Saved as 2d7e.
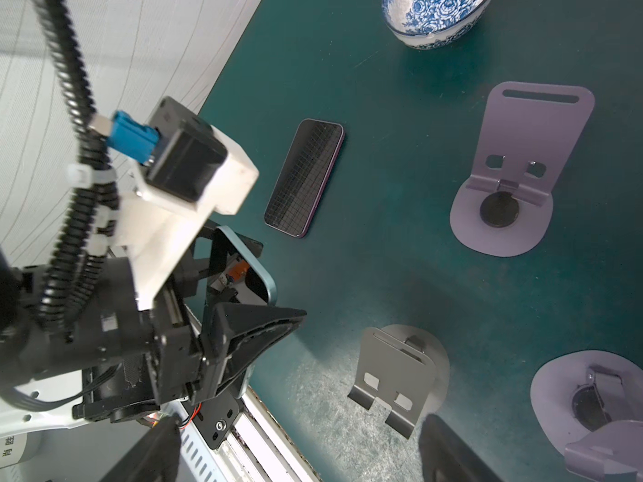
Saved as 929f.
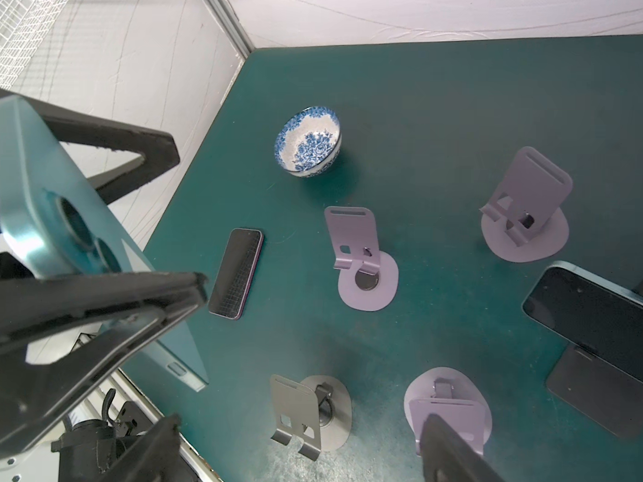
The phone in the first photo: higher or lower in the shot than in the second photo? Higher.
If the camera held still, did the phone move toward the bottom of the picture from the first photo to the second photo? Yes.
